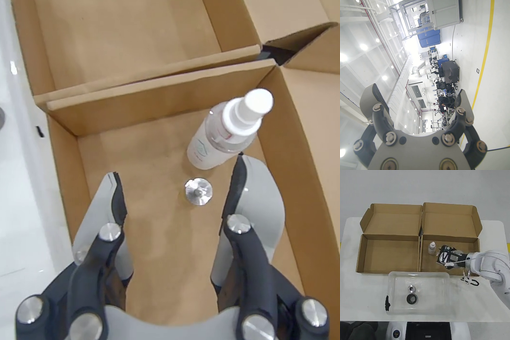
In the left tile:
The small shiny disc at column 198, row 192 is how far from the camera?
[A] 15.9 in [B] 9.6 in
[B] 9.6 in
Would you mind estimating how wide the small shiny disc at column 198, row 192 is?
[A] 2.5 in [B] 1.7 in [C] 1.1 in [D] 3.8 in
[C] 1.1 in
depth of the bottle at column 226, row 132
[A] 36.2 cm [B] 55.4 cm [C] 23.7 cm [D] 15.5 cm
[D] 15.5 cm
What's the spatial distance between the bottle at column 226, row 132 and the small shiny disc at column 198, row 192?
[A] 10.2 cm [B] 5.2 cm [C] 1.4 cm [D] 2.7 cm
[A] 10.2 cm
